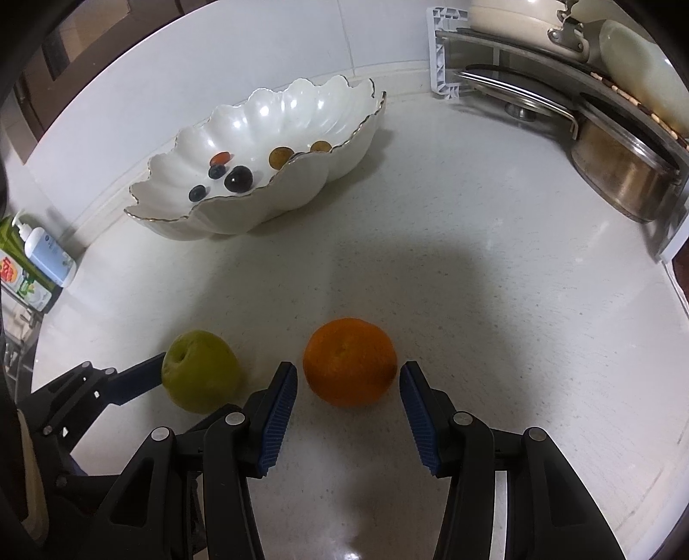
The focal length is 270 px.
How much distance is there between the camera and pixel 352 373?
0.366 ft

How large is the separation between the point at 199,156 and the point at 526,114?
0.484 meters

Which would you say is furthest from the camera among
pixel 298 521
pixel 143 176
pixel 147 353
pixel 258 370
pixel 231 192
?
pixel 143 176

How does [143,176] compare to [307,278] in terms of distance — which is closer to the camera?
[307,278]

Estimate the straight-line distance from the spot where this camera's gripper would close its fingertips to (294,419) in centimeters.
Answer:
4.6

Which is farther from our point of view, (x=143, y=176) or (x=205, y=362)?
(x=143, y=176)

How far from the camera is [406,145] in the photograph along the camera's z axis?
253 millimetres

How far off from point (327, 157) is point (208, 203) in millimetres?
79

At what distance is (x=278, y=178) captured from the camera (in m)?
0.142

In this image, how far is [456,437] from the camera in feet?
0.211

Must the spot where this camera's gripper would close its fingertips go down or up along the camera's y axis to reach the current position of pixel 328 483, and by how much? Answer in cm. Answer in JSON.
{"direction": "down", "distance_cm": 6.2}

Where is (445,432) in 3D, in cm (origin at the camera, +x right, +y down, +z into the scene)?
(2.8, 3.9, 6.6)

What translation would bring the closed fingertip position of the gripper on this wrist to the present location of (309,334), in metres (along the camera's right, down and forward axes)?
(-0.025, -0.013, 0.031)

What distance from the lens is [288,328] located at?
0.543ft

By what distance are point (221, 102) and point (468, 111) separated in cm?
36.6

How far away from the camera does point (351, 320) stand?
12.7 centimetres

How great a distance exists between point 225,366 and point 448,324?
12.8 cm

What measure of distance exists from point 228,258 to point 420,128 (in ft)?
0.876

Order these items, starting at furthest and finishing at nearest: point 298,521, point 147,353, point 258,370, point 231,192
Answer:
point 231,192
point 147,353
point 258,370
point 298,521

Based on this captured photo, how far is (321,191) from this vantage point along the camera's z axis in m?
0.229

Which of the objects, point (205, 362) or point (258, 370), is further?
point (258, 370)

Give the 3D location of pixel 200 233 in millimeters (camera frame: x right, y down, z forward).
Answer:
(-117, -50, 183)

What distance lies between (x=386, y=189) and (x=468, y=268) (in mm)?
103

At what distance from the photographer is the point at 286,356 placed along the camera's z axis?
6.13 inches

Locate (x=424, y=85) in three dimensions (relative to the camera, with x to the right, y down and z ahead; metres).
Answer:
(0.130, -0.360, 0.336)

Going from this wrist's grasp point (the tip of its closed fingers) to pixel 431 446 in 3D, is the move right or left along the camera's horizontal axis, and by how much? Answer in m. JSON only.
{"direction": "right", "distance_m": 0.023}

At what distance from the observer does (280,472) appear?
0.120 m
